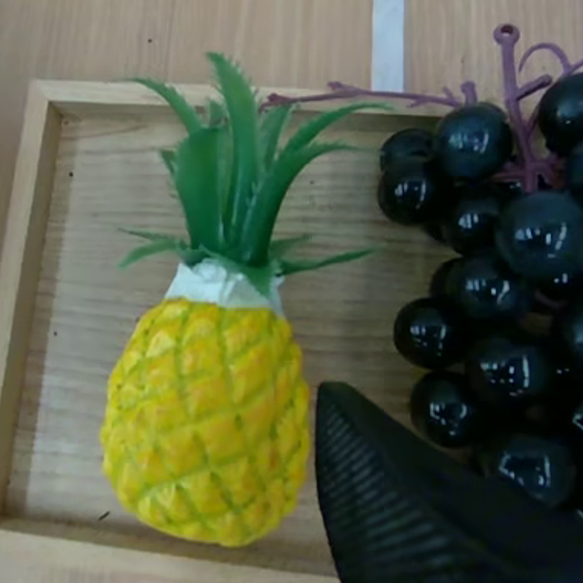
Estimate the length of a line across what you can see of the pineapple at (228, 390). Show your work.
Physical size: about 10.9 cm
Edge pixels: (212, 542), (258, 115)
Size in the image = sqrt((258 - 212)^2 + (542 - 115)^2) = 429 px
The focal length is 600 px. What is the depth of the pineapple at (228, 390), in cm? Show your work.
Distance from the camera = focal length * physical size / size in the image = 600 * 10.9 / 429 = 15.2 cm
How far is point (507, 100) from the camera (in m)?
0.170
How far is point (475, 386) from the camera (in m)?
0.150
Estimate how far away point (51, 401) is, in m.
0.205
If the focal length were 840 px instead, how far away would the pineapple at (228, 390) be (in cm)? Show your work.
Distance from the camera = focal length * physical size / size in the image = 840 * 10.9 / 429 = 21.3 cm
